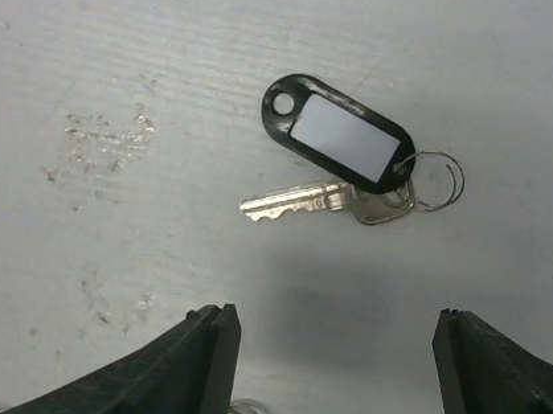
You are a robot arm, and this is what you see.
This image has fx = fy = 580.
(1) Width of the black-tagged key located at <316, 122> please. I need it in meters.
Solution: 0.022 meters.
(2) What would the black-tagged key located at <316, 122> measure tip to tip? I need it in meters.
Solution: 0.049 meters.
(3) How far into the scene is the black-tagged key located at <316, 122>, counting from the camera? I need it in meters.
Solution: 0.169 meters.
